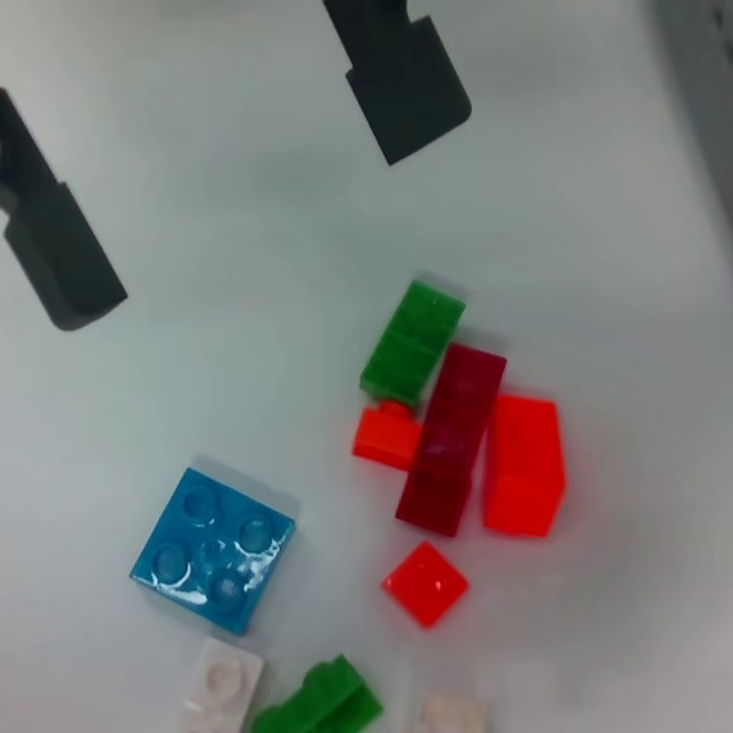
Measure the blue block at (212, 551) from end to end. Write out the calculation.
Physical span ≈ 3.1 cm
Endpoints: (185, 607), (241, 493)
Span in pixels = √((241 - 185)² + (607 - 493)²) = 127 px
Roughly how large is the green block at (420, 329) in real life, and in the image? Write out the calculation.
Physical span ≈ 3.4 cm
Endpoints: (385, 397), (440, 291)
Span in pixels = √((440 - 385)² + (397 - 291)²) = 119 px
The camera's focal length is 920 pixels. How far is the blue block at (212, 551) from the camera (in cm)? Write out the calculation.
Distance = focal length × physical span / span in pixels = 920 × 3.1 / 127 = 22.5 cm
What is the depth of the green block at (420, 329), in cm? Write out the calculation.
Distance = focal length × physical span / span in pixels = 920 × 3.4 / 119 = 26.3 cm
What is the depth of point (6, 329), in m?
0.26
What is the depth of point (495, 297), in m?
0.26
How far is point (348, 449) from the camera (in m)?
0.25
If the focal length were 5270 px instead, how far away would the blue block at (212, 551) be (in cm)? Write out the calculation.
Distance = focal length × physical span / span in pixels = 5270 × 3.1 / 127 = 128.6 cm
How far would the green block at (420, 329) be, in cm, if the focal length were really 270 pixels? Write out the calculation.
Distance = focal length × physical span / span in pixels = 270 × 3.4 / 119 = 7.7 cm
